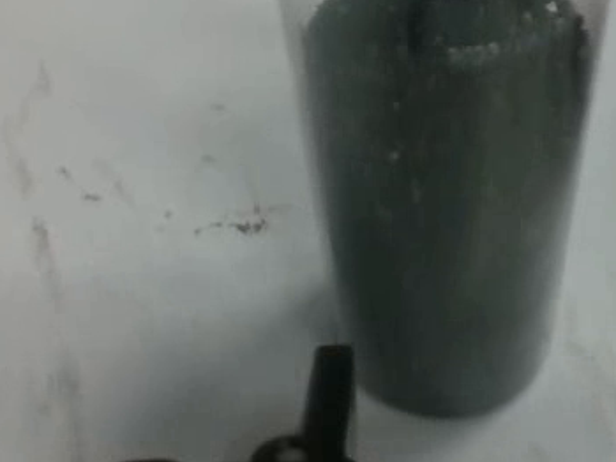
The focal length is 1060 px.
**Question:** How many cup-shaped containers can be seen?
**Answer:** There is one cup-shaped container.

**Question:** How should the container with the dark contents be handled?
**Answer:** Grip it gently around the sides and keep it upright so nothing spills out.

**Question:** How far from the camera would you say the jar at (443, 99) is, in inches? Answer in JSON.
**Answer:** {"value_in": 7.4}

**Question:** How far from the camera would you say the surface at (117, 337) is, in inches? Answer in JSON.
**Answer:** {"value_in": 12.6}

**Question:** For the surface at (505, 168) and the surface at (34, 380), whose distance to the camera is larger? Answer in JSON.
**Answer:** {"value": "surface at (34, 380)"}

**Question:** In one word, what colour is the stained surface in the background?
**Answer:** White

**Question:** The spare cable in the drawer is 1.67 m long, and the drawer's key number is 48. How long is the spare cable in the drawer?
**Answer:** 1.67 m

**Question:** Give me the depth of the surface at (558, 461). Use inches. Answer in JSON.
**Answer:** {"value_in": 11.2}

